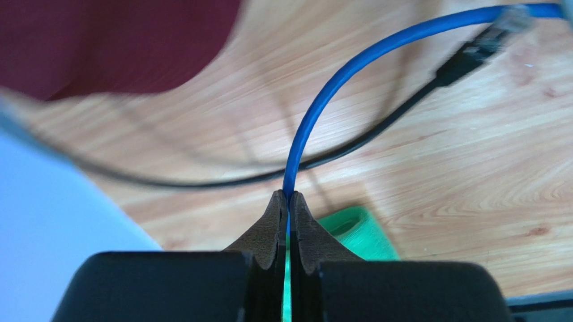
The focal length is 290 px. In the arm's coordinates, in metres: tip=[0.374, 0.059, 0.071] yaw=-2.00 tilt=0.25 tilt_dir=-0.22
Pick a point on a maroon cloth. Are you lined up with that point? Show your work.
Maroon cloth: at (84, 47)
Going straight down, the gripper lands at: (295, 134)
Offset right in the picture ≈ -0.121 m
Offset up in the picture ≈ 0.059 m
Picture right, in the arm's axes = (cos(yaw), sin(yaw)) = (cos(-2.00), sin(-2.00)) = (-0.416, -0.909)
Picture up, in the arm's axes = (-sin(yaw), cos(yaw)) = (0.909, -0.416)
Move = offset right × picture right + offset up × picture up = -0.121 × (-0.416, -0.909) + 0.059 × (0.909, -0.416) = (0.104, 0.085) m
Goal = tip + move = (0.374, 0.059) + (0.104, 0.085) = (0.478, 0.144) m
Length of the move = √(0.104² + 0.085²) = 0.134 m
Lined up (within 0.02 m)? 0.134 ≥ 0.02, so no
